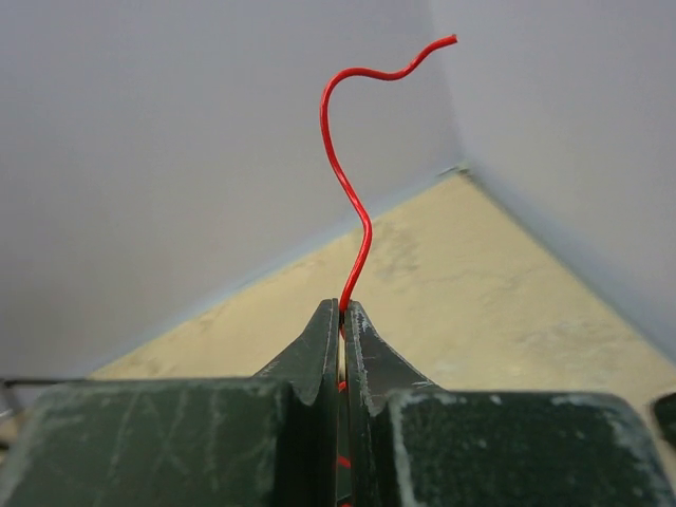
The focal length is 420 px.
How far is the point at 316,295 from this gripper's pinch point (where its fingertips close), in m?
0.61

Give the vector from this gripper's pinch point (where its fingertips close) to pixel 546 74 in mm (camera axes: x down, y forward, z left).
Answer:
(-234, 329, -234)

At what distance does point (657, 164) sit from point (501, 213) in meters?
0.33

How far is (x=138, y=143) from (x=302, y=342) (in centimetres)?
67.7

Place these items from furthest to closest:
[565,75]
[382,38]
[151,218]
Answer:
[151,218] > [382,38] > [565,75]

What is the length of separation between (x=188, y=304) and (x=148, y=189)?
0.27 meters

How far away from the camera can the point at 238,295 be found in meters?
0.83

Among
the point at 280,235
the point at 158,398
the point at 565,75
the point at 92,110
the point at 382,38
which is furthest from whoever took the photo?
the point at 280,235

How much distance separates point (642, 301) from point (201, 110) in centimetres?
68.1

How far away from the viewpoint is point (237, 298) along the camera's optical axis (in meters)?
0.83

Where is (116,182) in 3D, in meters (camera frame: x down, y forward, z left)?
(-0.129, 0.686, 0.382)

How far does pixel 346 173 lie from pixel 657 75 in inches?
20.52

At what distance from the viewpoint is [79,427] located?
0.03m

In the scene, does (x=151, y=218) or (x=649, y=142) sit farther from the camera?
(x=151, y=218)

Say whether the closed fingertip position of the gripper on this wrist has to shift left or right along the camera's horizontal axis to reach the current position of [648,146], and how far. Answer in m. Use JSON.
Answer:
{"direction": "right", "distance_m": 0.288}

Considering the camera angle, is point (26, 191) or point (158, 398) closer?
point (158, 398)

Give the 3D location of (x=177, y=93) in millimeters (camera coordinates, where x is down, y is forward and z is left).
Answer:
(-256, 635, 259)

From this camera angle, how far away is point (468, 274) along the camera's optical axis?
2.157 ft

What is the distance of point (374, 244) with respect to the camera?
0.79 metres

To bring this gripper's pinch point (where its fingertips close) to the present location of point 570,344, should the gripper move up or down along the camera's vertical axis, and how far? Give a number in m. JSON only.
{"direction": "down", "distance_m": 0.090}

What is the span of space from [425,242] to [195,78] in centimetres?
45.8

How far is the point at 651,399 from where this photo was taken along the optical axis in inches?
17.83

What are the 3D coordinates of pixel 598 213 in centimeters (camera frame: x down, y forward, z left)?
(-5.7, 50.9, -31.1)

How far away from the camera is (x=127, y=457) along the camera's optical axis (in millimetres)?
30

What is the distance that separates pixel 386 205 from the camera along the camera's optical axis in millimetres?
848

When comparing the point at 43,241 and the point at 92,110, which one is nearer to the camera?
the point at 92,110

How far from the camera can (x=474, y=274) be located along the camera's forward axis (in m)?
0.65
